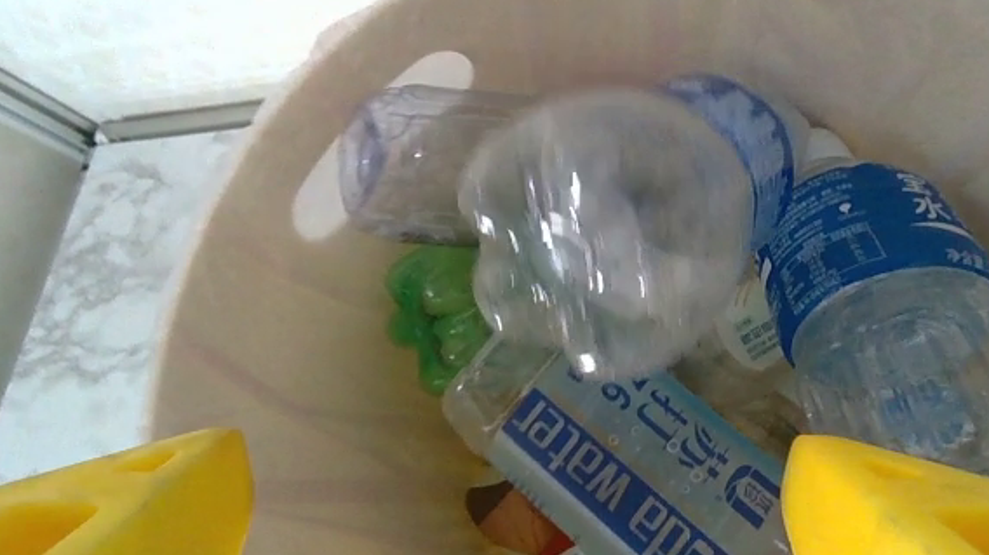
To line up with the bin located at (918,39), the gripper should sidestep right.
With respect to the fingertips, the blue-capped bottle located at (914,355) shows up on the right side of the frame.
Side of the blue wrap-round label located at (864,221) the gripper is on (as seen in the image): left
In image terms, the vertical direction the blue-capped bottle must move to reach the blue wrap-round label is up.
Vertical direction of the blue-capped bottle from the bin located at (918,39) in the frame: down
